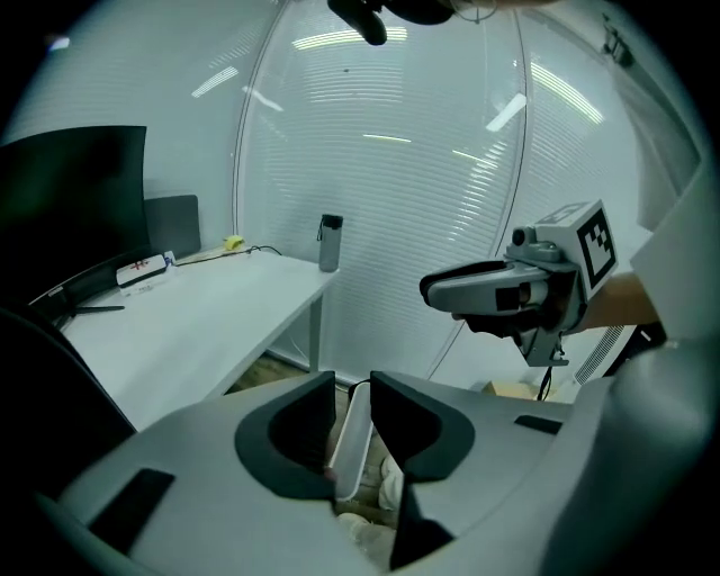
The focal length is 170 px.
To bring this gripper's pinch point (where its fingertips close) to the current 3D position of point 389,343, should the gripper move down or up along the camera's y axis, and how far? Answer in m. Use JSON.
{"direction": "down", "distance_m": 0.216}

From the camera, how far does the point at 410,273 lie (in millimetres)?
654

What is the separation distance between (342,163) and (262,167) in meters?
0.394

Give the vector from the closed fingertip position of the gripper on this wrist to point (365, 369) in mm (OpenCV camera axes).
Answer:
(34, 413, 827)

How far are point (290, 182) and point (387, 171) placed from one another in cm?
40.1

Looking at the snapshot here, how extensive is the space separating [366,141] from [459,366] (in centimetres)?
110.1

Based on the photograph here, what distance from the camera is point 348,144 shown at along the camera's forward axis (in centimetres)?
51.3

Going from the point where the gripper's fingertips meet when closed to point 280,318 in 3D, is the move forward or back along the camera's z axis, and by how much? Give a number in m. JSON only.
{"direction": "forward", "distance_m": 0.231}

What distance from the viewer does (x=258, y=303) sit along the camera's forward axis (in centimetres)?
37.2

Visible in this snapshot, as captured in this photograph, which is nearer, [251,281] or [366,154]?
[251,281]

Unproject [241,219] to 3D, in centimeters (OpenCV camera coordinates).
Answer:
(-60.0, -36.1, 73.9)

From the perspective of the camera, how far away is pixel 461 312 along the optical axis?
0.384ft

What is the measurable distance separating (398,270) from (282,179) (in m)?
0.630

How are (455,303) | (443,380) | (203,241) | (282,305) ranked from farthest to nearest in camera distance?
(443,380), (203,241), (282,305), (455,303)

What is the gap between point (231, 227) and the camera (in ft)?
2.363

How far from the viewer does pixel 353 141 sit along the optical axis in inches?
19.85

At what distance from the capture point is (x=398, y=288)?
2.265 ft

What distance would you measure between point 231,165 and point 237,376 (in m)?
0.907

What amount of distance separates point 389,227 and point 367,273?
8.13 inches

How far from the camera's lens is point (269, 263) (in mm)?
597

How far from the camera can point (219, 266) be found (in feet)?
1.683

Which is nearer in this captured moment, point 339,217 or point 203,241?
point 339,217

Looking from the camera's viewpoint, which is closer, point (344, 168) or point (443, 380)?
point (344, 168)

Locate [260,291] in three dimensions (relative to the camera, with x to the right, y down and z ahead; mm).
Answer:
(-259, 6, 416)

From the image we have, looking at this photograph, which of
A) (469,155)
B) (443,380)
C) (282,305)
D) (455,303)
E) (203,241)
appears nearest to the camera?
(455,303)

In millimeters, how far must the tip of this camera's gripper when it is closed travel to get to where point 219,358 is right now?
263

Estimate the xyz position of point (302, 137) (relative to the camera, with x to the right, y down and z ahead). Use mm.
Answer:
(-226, -616, 532)
